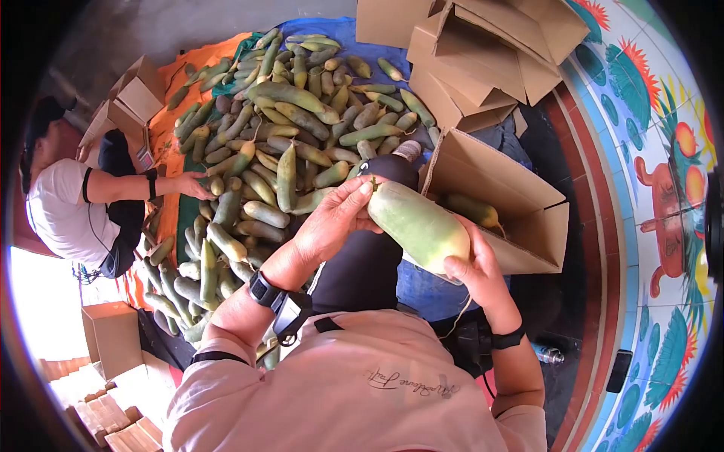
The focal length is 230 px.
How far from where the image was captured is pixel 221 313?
268mm

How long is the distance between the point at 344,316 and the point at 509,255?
12.81 inches

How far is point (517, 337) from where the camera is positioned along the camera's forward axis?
0.795ft

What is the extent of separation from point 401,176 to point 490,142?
2.685 ft

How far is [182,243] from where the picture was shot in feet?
2.486

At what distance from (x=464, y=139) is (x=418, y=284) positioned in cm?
52.5

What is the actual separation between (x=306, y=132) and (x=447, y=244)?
698mm

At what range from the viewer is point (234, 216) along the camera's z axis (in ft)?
2.204

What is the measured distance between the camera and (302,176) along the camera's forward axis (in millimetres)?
753

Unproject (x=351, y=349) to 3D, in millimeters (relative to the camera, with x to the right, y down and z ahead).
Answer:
(-20, 151, 252)

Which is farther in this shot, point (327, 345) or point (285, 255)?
point (285, 255)

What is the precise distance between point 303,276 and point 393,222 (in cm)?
13.3

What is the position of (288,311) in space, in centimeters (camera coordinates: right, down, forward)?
(-9.7, 10.5, 25.8)

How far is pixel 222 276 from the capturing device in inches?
24.25

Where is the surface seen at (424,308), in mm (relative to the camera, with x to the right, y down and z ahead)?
(203, 299, 783)

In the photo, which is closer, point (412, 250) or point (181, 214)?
point (412, 250)

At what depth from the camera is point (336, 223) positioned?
26.4cm

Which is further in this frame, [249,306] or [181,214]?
[181,214]

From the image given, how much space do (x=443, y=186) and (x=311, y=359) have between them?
0.602 meters

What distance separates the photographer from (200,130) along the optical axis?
2.503 ft

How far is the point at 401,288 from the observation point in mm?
791
